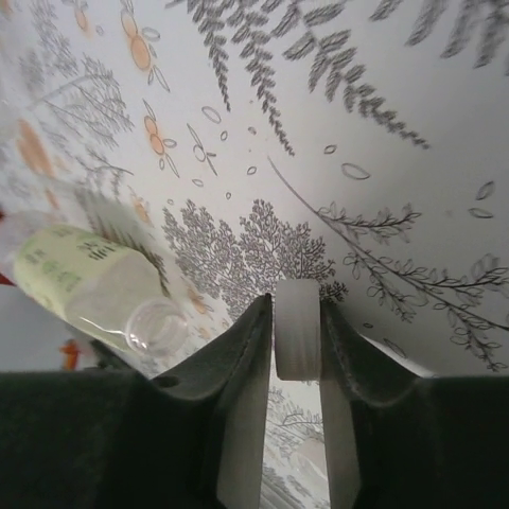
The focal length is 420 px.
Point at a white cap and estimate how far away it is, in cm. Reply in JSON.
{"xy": [298, 331], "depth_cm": 13.7}
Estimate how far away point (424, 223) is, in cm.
10.2
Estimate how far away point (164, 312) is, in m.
0.222
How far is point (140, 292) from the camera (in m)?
0.240
